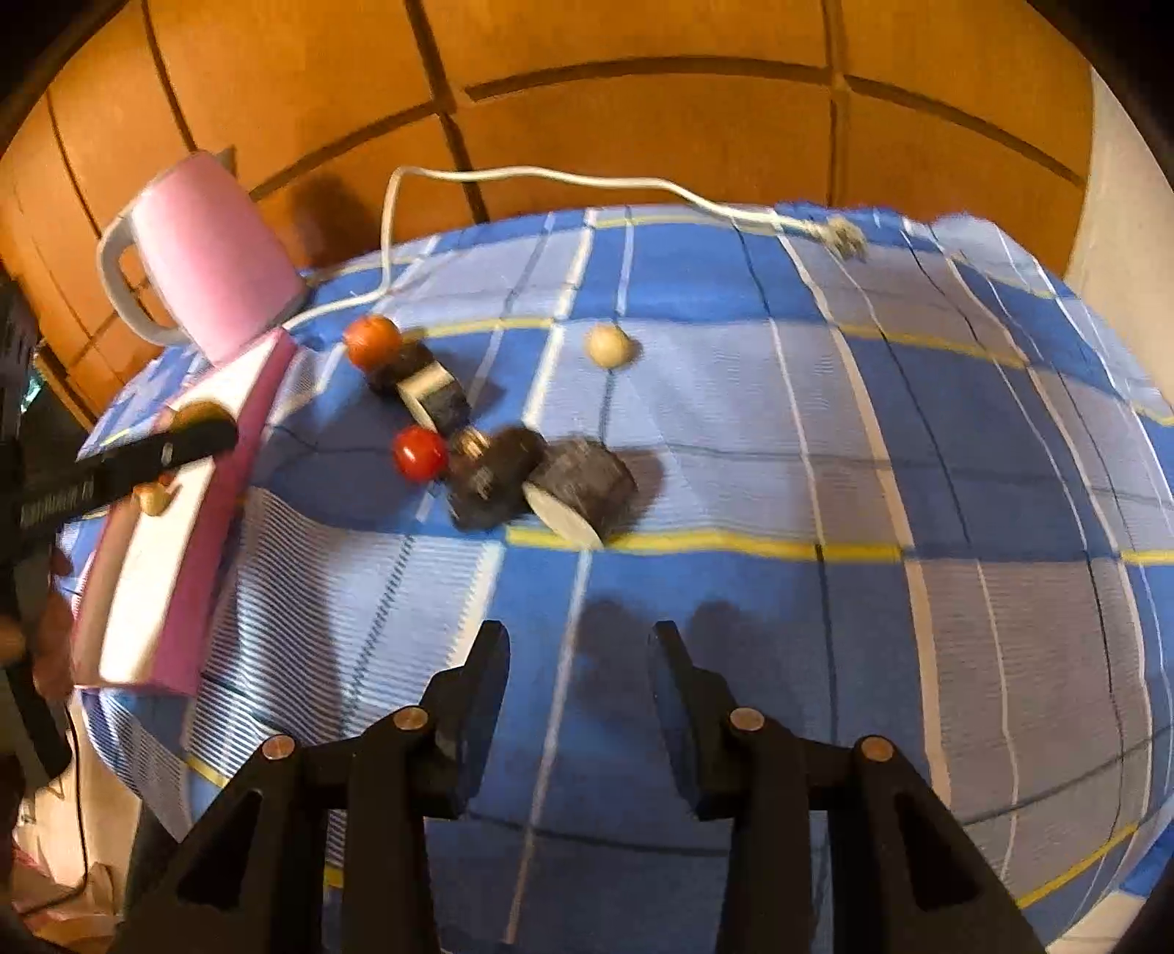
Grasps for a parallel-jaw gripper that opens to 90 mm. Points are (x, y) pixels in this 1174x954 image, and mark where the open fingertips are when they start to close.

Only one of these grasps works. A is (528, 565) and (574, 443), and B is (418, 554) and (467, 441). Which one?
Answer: A

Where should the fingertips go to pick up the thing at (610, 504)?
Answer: [[479, 586], [553, 426]]

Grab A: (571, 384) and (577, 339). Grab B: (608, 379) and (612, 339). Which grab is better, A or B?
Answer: B

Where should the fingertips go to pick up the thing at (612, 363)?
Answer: [[565, 352], [660, 352]]

